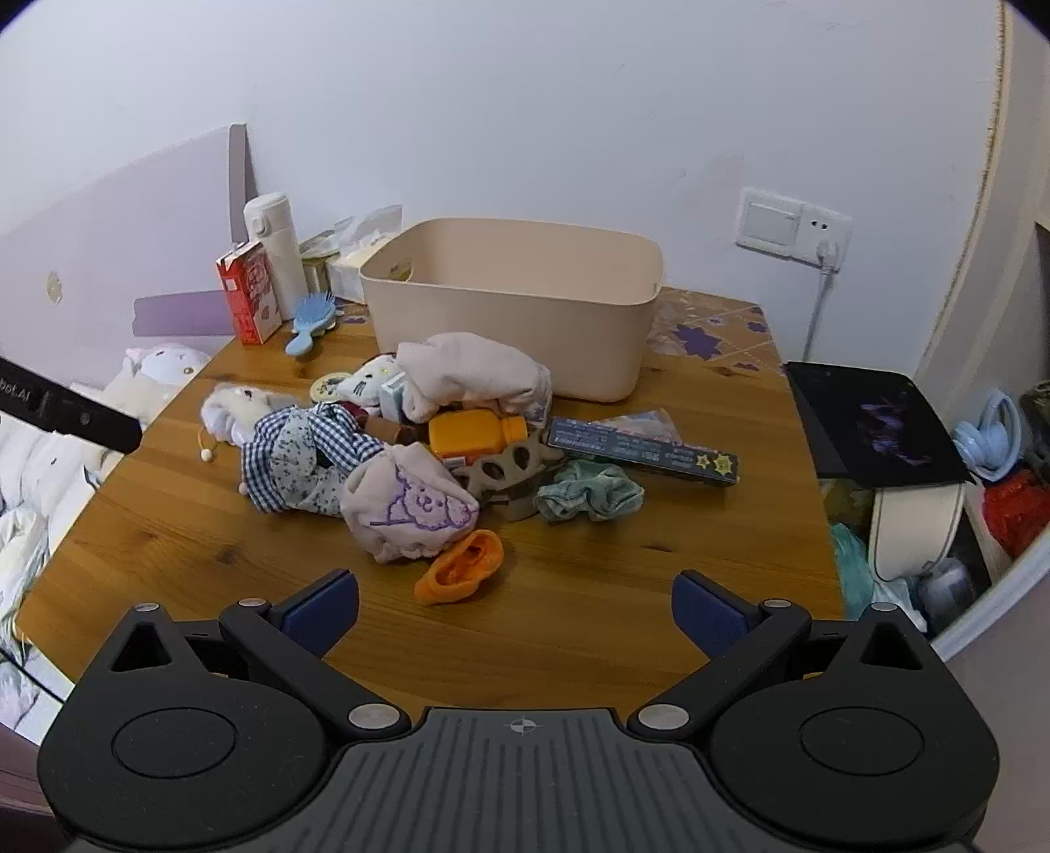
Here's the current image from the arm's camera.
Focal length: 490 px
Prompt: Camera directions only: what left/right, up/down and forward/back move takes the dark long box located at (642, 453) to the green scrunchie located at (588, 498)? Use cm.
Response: left by 5.1 cm / down by 3.2 cm / back by 4.8 cm

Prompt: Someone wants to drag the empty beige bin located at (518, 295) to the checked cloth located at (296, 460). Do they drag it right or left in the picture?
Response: left

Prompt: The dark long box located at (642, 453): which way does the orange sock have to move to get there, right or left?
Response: right

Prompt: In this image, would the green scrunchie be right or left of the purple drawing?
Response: right

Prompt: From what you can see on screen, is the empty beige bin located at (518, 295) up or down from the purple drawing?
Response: up

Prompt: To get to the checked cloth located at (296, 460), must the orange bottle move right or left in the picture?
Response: left

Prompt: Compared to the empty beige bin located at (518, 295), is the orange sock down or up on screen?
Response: down

